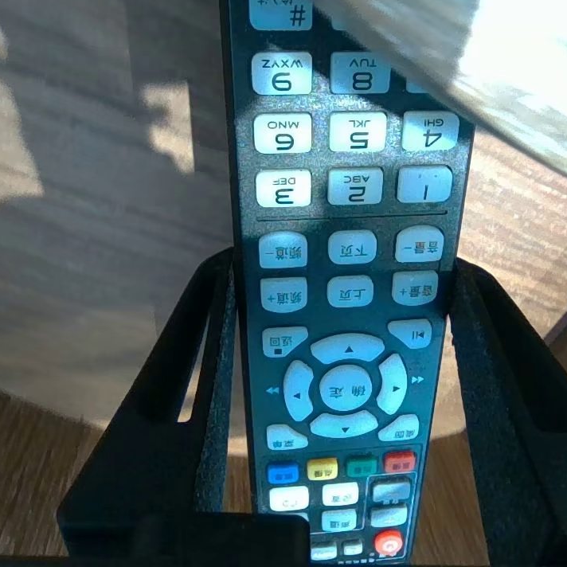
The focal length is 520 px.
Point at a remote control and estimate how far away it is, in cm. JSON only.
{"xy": [349, 146], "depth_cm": 10.8}
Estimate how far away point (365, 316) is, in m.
0.12
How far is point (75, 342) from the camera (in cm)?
17.3
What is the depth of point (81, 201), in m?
0.15
